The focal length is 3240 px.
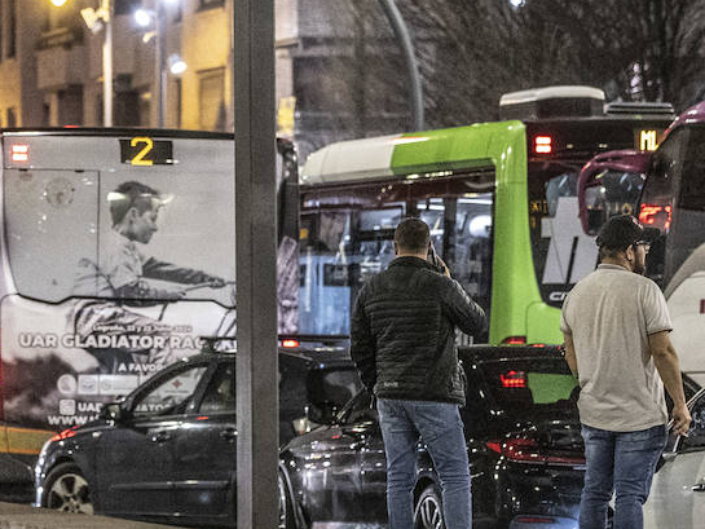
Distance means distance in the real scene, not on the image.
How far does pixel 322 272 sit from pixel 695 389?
15.2 metres

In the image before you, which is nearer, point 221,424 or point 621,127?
point 221,424

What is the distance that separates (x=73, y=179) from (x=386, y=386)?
1081cm

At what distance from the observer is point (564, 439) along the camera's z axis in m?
18.3

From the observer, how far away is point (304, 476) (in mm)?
20153

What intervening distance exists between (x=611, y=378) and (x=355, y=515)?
5.58m

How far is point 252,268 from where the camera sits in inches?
682

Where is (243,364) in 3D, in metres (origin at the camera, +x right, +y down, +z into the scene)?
(-0.58, 0.53, 17.30)

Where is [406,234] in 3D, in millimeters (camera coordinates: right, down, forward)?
(256, -141, 15376)

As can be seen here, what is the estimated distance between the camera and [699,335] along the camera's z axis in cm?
2635

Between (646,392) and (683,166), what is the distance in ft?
44.3

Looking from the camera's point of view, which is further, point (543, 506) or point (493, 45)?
point (493, 45)

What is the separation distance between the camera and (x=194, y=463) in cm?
2177

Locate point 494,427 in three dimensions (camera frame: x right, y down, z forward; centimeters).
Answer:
(81, 93, 1857)

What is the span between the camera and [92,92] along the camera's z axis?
76.8 m

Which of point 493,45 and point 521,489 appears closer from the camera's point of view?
point 521,489

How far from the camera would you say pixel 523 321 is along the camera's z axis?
3112 centimetres

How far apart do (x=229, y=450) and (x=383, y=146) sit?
1252 centimetres

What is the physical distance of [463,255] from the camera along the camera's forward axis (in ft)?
104

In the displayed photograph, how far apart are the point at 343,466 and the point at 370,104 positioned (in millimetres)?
35081

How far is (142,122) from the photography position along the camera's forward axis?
71.3m

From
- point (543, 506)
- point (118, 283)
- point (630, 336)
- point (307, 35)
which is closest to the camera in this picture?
point (630, 336)

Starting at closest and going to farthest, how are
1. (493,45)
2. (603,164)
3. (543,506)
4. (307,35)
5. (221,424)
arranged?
1. (543,506)
2. (221,424)
3. (603,164)
4. (493,45)
5. (307,35)
